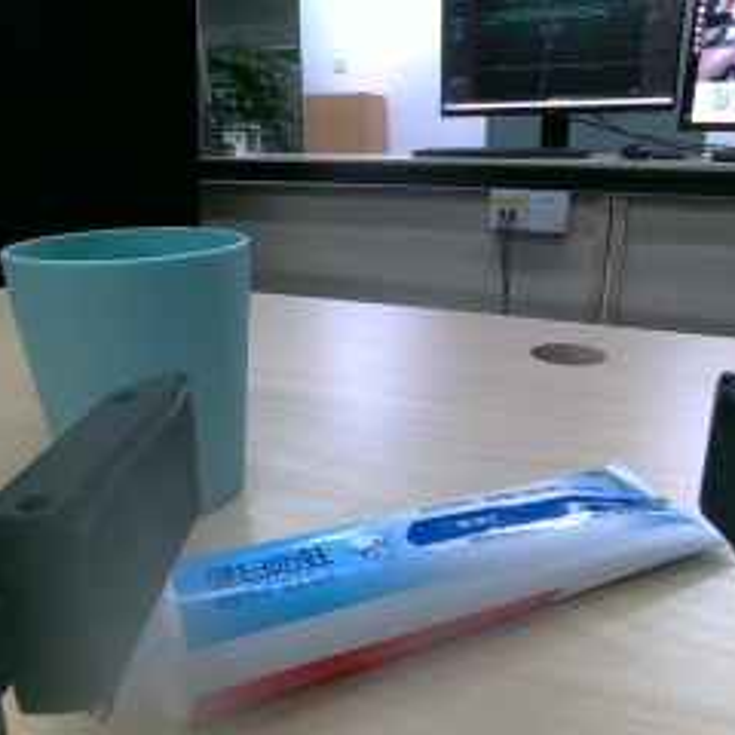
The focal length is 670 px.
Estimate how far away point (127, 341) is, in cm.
21.4
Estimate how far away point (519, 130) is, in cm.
207.9
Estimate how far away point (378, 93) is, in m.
2.462
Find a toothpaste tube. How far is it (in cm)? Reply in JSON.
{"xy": [283, 610], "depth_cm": 16.0}
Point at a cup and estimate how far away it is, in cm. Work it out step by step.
Position in the image: (130, 298)
Opposite edges: (32, 369), (246, 369)
Apparent size = 246 - 32 = 214 px
Physical size: about 7.2 cm
Depth = focal length * physical size / apparent size = 670 * 7.2 / 214 = 22.5 cm
